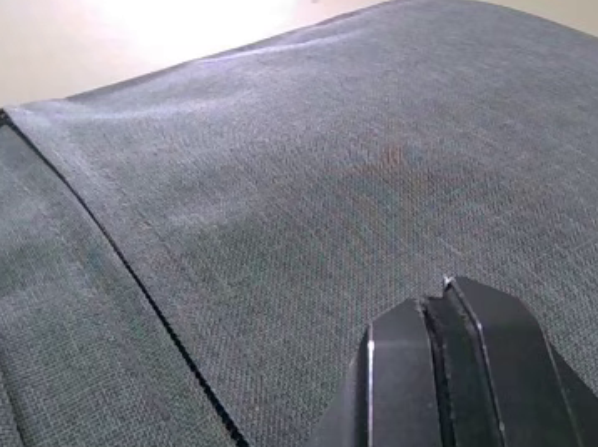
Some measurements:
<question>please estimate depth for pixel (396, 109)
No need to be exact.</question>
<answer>Maybe 17 centimetres.</answer>
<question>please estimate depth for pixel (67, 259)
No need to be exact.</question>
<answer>Maybe 14 centimetres.</answer>
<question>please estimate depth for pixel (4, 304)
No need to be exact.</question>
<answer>Maybe 13 centimetres.</answer>
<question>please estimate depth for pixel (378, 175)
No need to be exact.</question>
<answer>Maybe 15 centimetres.</answer>
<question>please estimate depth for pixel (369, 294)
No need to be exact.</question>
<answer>Maybe 12 centimetres.</answer>
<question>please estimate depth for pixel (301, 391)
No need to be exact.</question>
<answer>Maybe 10 centimetres.</answer>
